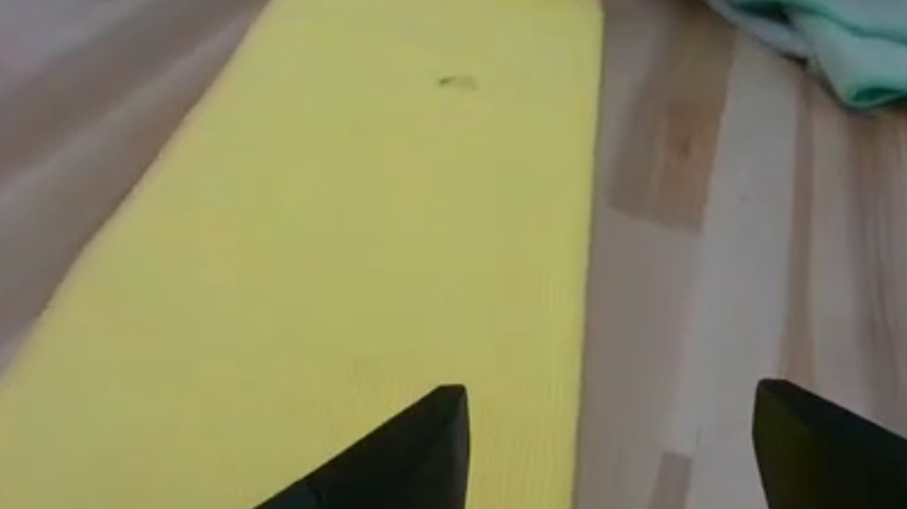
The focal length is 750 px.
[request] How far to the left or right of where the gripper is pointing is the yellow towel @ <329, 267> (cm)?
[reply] 7.8 left
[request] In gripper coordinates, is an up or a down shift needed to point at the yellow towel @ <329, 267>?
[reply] down
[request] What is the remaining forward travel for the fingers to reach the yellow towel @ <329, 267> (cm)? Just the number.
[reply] 13.0
